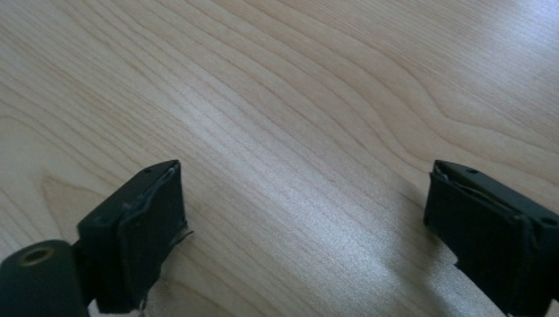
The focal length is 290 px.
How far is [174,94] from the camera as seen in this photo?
12.4 cm

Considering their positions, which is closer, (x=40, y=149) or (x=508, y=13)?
(x=40, y=149)

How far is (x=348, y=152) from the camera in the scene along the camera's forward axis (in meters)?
0.112

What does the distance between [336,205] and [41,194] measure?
110 millimetres

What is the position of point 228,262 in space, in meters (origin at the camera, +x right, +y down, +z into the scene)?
(-0.017, 0.035, 0.096)

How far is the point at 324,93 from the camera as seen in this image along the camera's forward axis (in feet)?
0.406

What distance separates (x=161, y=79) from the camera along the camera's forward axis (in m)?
0.128

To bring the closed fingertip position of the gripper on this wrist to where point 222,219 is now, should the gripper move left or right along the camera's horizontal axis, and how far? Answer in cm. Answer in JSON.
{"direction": "left", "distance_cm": 2.9}

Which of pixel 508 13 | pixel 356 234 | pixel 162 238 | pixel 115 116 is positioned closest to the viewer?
pixel 162 238

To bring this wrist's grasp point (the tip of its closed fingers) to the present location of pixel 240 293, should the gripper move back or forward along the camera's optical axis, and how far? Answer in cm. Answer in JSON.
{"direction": "back", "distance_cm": 2.1}

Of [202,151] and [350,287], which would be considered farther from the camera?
[202,151]

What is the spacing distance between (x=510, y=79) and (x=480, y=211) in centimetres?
9.4

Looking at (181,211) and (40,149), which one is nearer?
(181,211)

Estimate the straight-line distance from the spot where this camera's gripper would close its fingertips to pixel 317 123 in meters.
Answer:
0.022

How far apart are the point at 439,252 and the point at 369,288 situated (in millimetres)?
27

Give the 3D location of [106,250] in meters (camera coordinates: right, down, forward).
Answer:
(-0.035, 0.019, 0.057)

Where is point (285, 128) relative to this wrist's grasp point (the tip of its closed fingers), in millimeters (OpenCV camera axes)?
(-6, -18, 4)

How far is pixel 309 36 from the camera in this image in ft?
0.452

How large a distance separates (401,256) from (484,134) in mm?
63

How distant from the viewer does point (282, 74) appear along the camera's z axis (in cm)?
12.8

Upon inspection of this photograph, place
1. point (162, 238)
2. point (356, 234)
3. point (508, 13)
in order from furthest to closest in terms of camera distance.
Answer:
1. point (508, 13)
2. point (356, 234)
3. point (162, 238)

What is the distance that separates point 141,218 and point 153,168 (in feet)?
0.066

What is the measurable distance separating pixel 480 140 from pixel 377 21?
0.242 ft

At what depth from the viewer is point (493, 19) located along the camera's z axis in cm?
14.2

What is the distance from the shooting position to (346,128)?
0.382ft

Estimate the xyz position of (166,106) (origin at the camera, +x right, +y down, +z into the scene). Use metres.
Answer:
(-0.048, -0.022, 0.122)

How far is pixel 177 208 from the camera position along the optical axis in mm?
83
